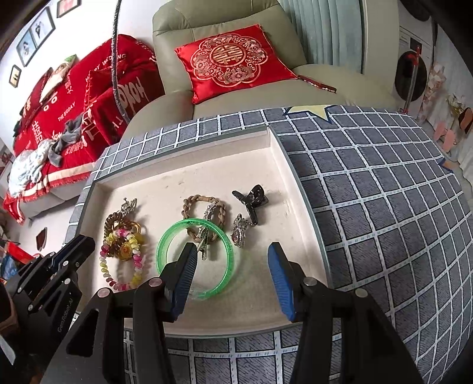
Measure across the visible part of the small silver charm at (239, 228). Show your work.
Actual size: about 2.7 cm
Endpoints: (235, 244), (243, 218)
Size in the image = sqrt((243 - 235)^2 + (244 - 218)^2) = 27 px
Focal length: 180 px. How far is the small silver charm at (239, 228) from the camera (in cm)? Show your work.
Distance = focal length * actual size / size in the image = 180 * 2.7 / 27 = 18.0 cm
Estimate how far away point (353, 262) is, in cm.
13.7
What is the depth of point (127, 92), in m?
0.704
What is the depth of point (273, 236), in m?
0.168
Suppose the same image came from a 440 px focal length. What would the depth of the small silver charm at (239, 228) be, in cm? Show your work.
Distance = focal length * actual size / size in the image = 440 * 2.7 / 27 = 44.0 cm
